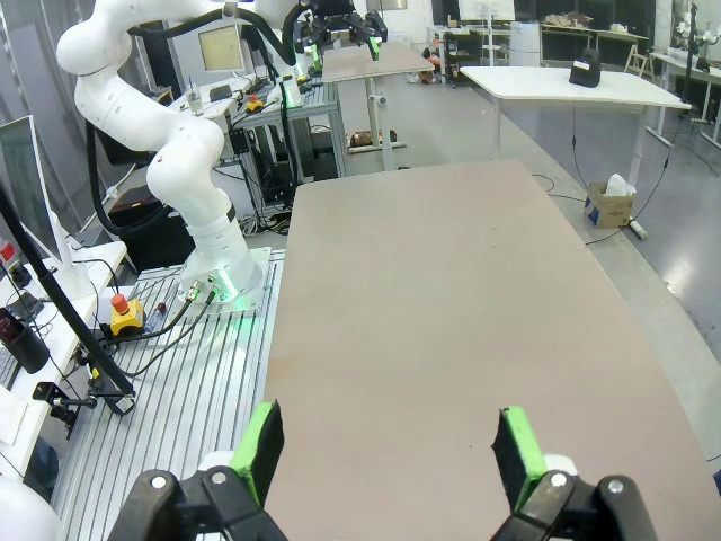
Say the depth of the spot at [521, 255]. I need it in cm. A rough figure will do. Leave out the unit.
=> 70
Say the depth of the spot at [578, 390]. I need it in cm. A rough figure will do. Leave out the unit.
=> 48
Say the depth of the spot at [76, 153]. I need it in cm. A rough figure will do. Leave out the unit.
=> 321
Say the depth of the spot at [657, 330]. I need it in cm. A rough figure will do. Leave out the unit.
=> 148
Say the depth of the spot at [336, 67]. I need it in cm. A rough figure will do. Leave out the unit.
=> 212
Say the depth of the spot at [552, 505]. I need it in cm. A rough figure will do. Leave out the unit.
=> 9
